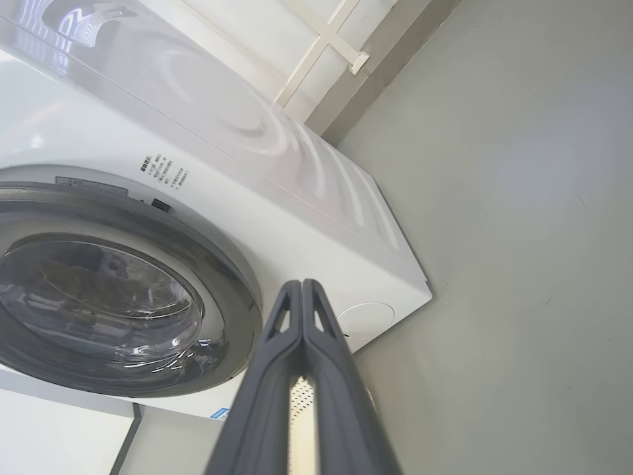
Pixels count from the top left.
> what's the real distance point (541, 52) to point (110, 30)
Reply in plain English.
About 69.9 centimetres, straight-line.
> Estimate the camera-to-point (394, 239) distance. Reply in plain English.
Around 58.7 centimetres.
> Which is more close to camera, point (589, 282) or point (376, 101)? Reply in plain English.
That's point (589, 282).
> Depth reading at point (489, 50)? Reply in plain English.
70.2 centimetres from the camera.
